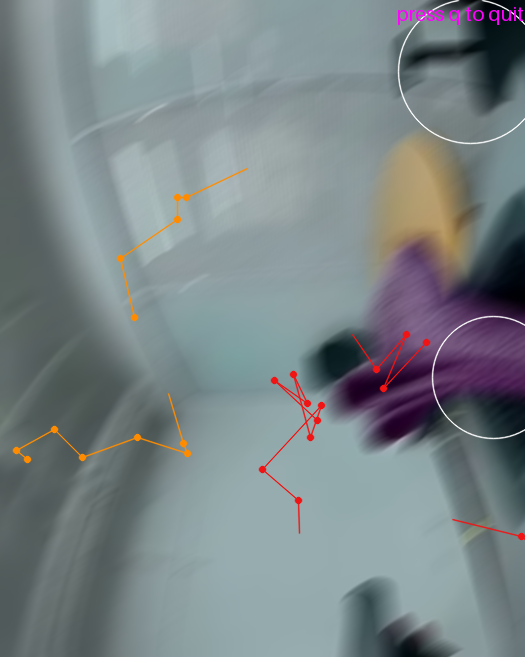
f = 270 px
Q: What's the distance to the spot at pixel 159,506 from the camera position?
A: The camera is 1.99 m from the spot at pixel 159,506.
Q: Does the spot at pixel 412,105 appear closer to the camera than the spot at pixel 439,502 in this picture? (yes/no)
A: yes
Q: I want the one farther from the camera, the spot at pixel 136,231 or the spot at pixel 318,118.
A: The spot at pixel 136,231 lies farther out.
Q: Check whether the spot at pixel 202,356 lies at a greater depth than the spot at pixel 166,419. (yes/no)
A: no
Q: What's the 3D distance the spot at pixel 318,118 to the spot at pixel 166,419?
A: Close to 2.79 m.
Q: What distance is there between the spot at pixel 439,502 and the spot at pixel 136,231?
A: They're about 2.86 m apart.
